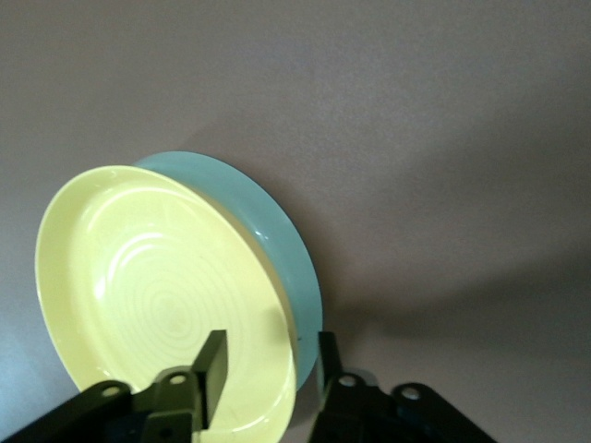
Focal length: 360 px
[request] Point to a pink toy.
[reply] The camera can't see the pink toy from here.
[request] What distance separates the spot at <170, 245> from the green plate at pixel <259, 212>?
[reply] 6.2 cm
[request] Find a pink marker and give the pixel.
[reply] This photo doesn't show any pink marker.
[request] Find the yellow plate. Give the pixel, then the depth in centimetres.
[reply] <157, 277>, 22.3 cm
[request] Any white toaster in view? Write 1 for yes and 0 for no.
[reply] 0
